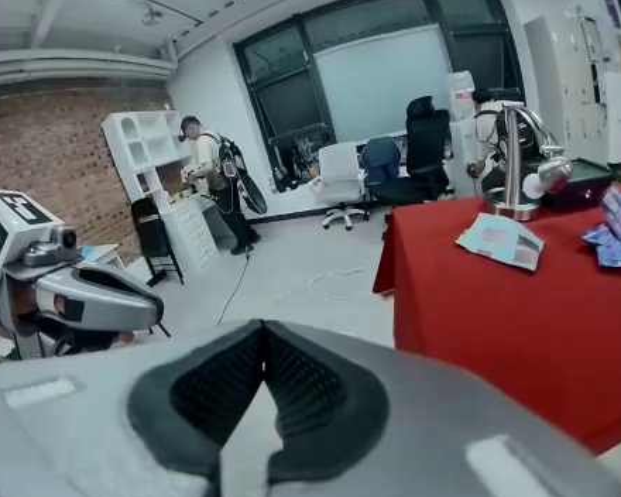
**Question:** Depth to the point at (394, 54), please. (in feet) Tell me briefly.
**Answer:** Roughly 6.4 feet from the viewpoint.

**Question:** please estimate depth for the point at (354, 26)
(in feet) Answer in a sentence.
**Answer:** Its depth is about 6.0 feet.

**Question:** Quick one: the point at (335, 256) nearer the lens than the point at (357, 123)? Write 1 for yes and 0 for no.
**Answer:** 1

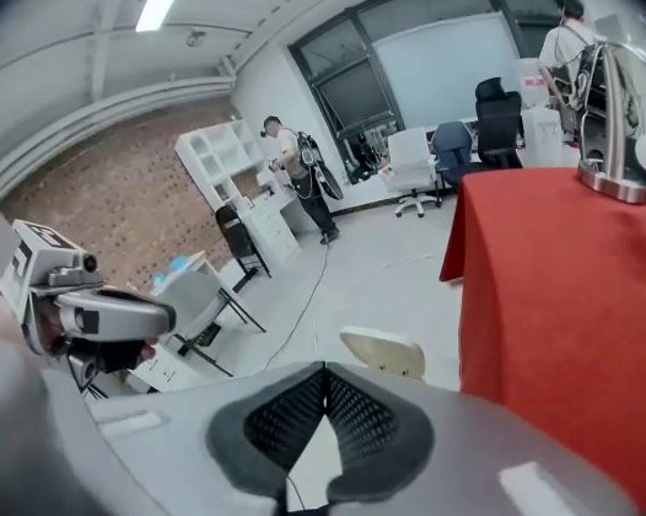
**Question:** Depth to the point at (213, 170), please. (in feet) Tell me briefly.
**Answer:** Roughly 6.2 feet from the viewpoint.

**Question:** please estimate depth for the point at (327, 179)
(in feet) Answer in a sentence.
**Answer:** Its depth is about 6.4 feet.

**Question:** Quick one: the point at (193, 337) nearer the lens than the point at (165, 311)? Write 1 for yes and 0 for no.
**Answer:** 0

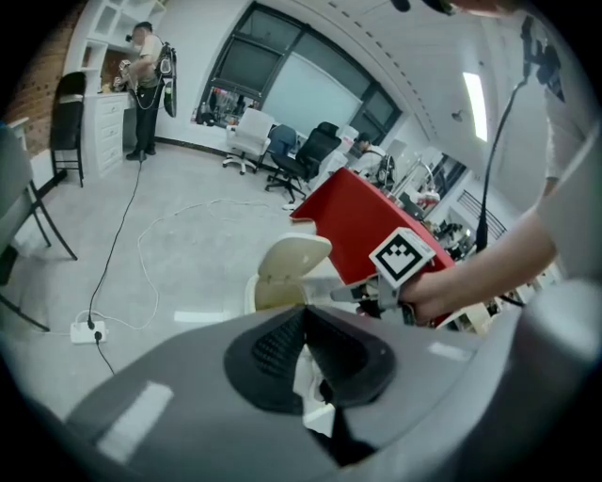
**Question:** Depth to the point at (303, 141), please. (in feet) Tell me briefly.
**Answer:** Roughly 8.1 feet from the viewpoint.

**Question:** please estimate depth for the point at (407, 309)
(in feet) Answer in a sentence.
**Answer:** Its depth is about 0.6 feet.

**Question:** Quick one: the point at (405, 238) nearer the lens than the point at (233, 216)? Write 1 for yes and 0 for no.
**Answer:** 1

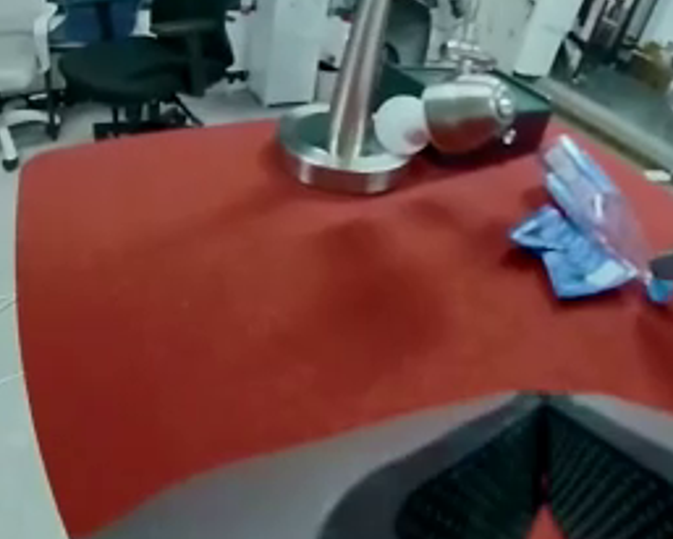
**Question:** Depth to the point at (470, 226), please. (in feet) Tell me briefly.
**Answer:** Roughly 1.2 feet from the viewpoint.

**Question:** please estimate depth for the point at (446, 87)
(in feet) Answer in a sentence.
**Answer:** Its depth is about 0.8 feet.

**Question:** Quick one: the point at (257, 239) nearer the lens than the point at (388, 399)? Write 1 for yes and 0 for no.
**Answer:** 0

